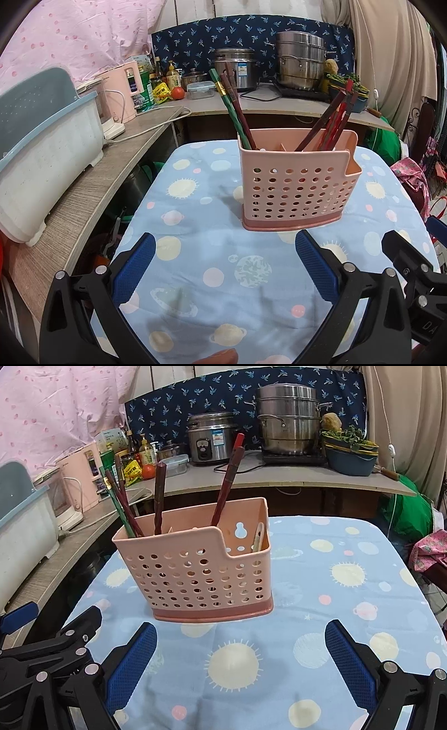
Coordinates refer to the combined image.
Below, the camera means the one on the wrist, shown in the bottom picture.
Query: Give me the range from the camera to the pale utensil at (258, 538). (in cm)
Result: 26.8cm
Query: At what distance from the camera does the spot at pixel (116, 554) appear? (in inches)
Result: 19.4in
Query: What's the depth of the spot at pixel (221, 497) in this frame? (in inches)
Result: 9.2in
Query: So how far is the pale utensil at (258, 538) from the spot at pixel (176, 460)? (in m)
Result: 0.760m
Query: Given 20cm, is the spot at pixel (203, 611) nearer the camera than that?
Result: no
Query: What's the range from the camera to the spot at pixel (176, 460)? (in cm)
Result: 87.1cm
